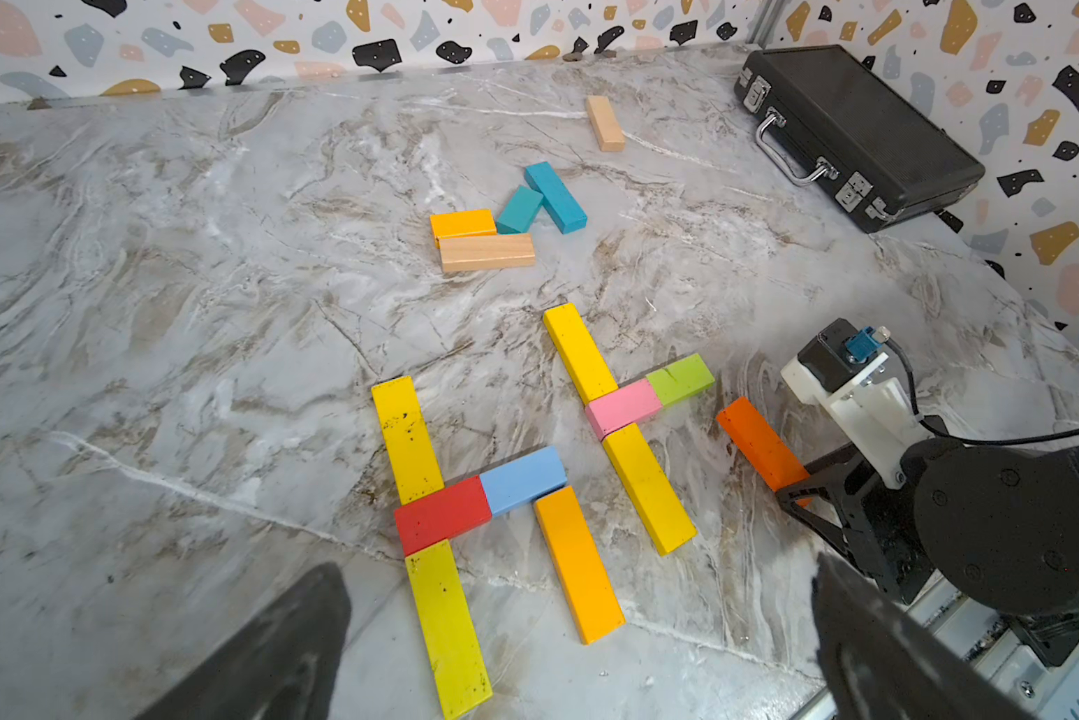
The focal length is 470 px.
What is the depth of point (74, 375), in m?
0.336
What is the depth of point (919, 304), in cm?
55.4
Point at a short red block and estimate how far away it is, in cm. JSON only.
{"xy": [441, 512], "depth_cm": 32.1}
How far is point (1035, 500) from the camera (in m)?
0.171
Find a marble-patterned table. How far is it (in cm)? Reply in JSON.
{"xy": [133, 317], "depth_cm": 36.6}
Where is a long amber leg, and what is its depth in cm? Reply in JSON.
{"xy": [580, 563], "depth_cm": 32.2}
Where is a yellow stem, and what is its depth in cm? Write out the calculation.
Location: (406, 437)
Endpoints: (389, 382), (423, 495)
Size in pixels = sqrt((423 - 389)^2 + (495 - 382)^2) = 118 px
Actual size: about 8.6 cm
Depth = focal length * actual size / size in pixels = 470 * 8.6 / 118 = 34.3 cm
